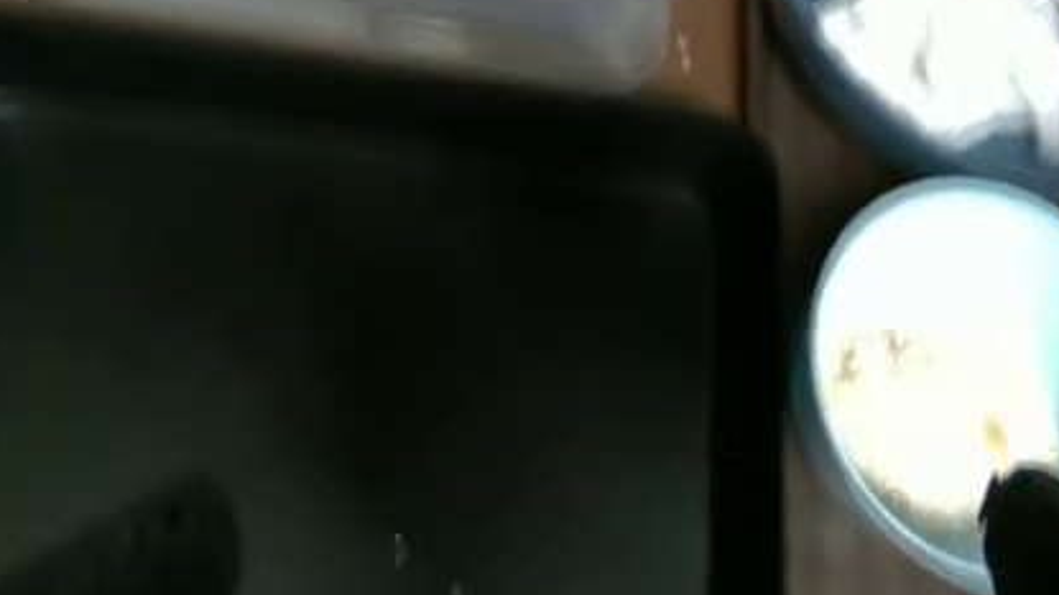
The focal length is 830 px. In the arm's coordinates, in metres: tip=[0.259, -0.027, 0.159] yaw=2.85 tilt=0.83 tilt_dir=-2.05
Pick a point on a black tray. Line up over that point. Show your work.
Black tray: at (292, 320)
Spot straight below the gripper: (486, 520)
Offset right in the image ≈ -0.063 m
Offset up in the image ≈ 0.057 m
Image right, in the arm's axes = (cos(yaw), sin(yaw)) = (cos(2.85), sin(2.85)) = (-0.958, 0.287)
Image up, in the arm's axes = (-sin(yaw), cos(yaw)) = (-0.287, -0.958)
Move = offset right · image right + offset up · image up = -0.063 · (-0.958, 0.287) + 0.057 · (-0.287, -0.958) = (0.044, -0.073) m
Target = tip + move = (0.259, -0.027) + (0.044, -0.073) = (0.303, -0.100) m
Length of the move = √(0.044² + (-0.073)²) = 0.085 m
Lined up to begin with (within 0.02 m)? 0.085 ≥ 0.02, so no
